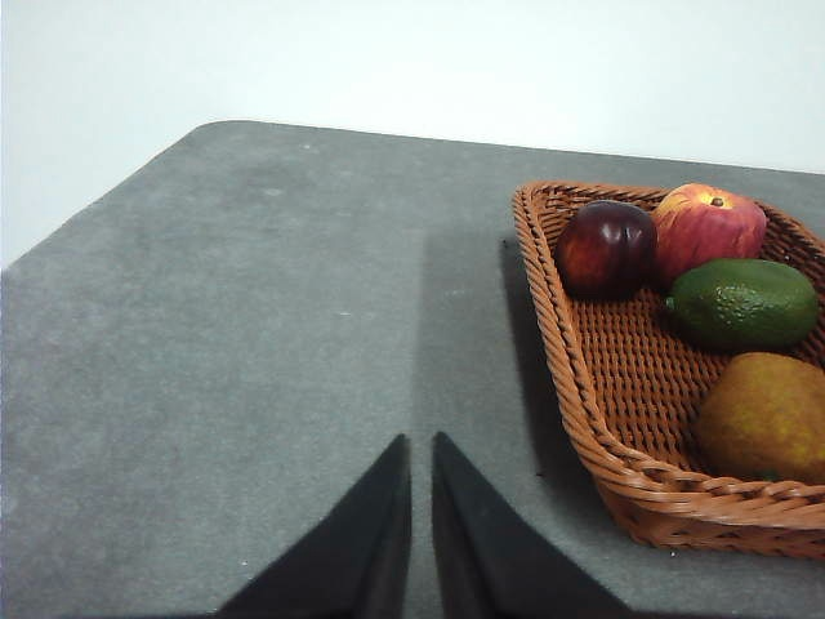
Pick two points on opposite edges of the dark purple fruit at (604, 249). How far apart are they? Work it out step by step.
Real size ≈ 6.4 cm
Edge pixels: (604, 200), (604, 299)
Size in pixels = 299 − 200 = 99 px
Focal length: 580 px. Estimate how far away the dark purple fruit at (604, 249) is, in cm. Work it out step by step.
Depth = focal length × real size / size in pixels = 580 × 6.4 / 99 = 37.5 cm
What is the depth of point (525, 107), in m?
0.691
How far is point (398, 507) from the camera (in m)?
0.096
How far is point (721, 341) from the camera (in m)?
0.335
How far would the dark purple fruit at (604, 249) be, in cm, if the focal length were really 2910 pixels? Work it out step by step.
Depth = focal length × real size / size in pixels = 2910 × 6.4 / 99 = 188.1 cm
